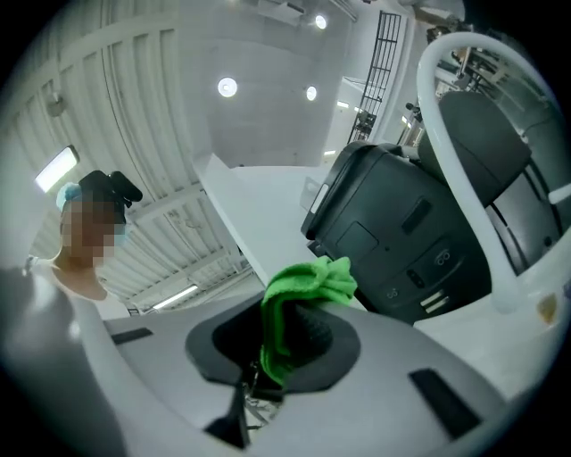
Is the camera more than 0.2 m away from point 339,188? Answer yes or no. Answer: Yes
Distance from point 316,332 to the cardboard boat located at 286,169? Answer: I can't answer that: there isn't a cardboard boat in the photo.
